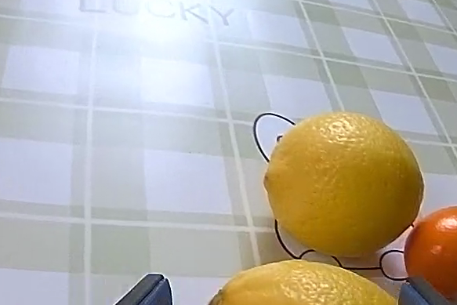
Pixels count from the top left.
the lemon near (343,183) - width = 58 millimeters
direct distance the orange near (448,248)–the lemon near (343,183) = 55 millimeters
